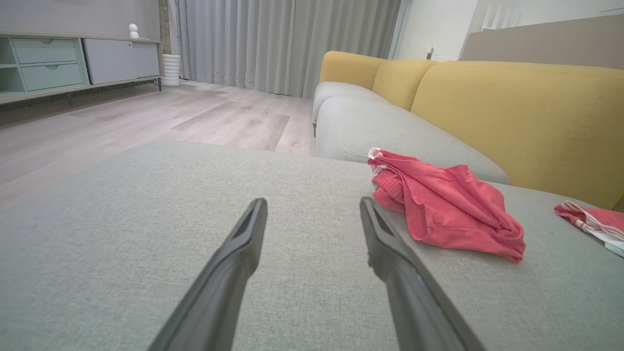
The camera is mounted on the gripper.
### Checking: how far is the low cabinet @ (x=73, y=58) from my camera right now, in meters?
1.536

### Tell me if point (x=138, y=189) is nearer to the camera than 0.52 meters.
yep

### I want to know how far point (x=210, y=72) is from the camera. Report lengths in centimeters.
347.6

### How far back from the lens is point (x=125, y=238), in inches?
8.9

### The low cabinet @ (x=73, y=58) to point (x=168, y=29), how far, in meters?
1.533

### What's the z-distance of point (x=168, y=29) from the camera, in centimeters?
271.6

